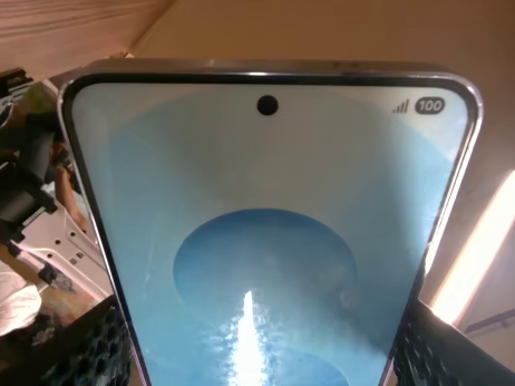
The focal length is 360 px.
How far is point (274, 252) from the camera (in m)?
0.08
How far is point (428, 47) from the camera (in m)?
0.75
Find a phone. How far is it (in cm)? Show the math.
Location: (269, 170)
Edges: (94, 221), (442, 226)
Size in pixels = sqrt((442 - 94)^2 + (226 - 221)^2) = 348 px
Real size ≈ 7.0 cm
Distance = focal length * real size / size in pixels = 360 * 7.0 / 348 = 7.2 cm
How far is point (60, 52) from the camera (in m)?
0.56
